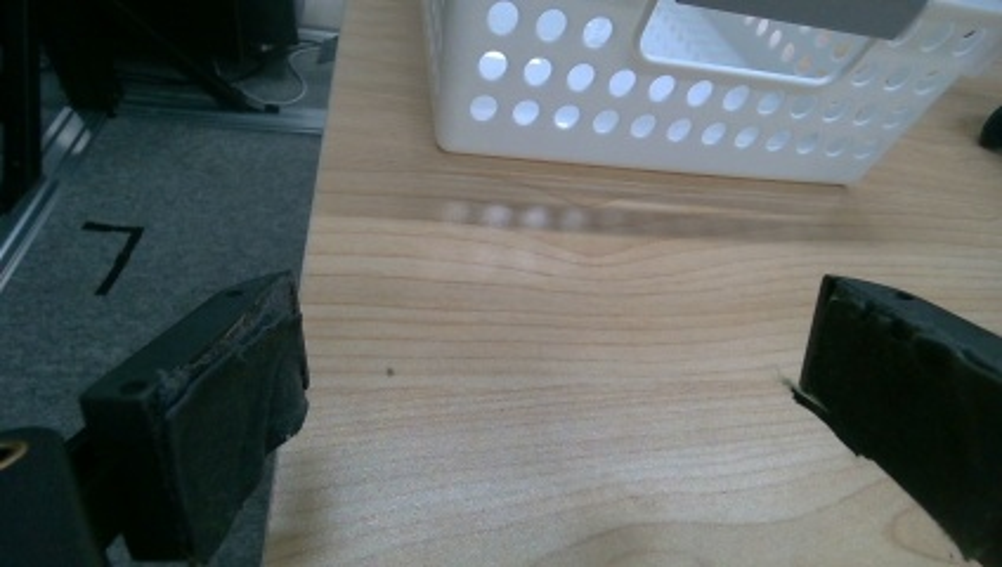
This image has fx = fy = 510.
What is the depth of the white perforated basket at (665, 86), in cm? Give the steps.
Real span ≈ 19.4 cm
Edges: (433, 92), (944, 92)
Span in the image = 944 - 433 = 511 px
Depth = focal length * real span / span in the image = 510 * 19.4 / 511 = 19.4 cm
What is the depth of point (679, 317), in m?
0.162
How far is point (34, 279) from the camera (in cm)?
83.3
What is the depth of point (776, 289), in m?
0.179
